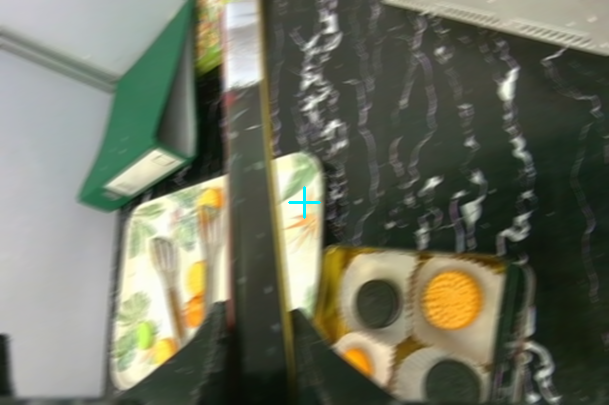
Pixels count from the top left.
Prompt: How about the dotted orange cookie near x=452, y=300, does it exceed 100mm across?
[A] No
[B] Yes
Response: A

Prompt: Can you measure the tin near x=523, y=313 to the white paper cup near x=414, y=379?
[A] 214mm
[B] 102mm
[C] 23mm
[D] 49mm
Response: B

